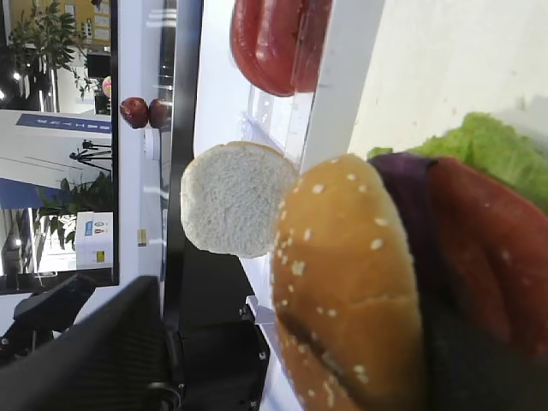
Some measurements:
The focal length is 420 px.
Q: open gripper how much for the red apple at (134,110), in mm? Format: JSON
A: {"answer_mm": 69}
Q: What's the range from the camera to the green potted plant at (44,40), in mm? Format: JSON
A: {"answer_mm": 4784}
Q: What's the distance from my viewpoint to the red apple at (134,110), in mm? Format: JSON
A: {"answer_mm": 1135}
